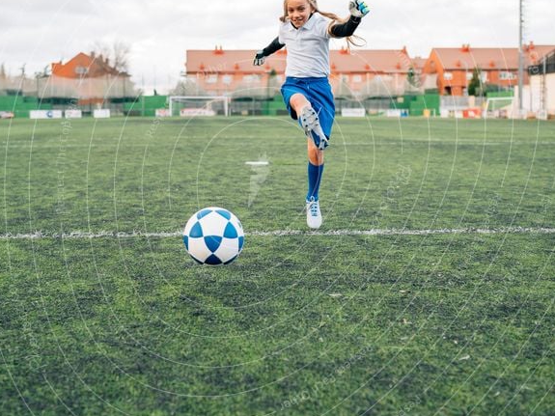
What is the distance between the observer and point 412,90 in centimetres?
6809

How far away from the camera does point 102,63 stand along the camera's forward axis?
180ft

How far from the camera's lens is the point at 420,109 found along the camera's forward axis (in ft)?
204

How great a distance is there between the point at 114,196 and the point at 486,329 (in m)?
6.02

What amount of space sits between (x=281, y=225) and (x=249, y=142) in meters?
13.4

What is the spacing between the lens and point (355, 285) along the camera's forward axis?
4.60 metres

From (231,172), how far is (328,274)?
6837 mm

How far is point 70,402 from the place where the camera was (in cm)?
287

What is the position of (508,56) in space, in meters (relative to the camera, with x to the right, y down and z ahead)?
(26.76, -17.59, 78.22)

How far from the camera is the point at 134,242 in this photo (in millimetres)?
5880

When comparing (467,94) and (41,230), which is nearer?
(41,230)

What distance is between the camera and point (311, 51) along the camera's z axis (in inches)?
279

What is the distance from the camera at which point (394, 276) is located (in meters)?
4.79

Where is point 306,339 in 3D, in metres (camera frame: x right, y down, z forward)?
(0.16, 0.71, 3.61)

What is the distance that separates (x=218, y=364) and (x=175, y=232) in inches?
127

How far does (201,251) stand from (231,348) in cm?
156

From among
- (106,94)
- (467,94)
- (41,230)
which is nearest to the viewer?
(41,230)

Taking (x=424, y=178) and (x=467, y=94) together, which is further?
(x=467, y=94)

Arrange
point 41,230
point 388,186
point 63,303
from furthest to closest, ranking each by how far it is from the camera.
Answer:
point 388,186 → point 41,230 → point 63,303

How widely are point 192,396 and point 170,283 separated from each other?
177cm

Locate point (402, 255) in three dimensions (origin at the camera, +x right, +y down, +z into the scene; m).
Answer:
(1.01, 0.38, 5.41)

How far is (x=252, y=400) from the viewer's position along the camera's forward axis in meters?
2.90

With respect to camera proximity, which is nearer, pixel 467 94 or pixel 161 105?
pixel 161 105
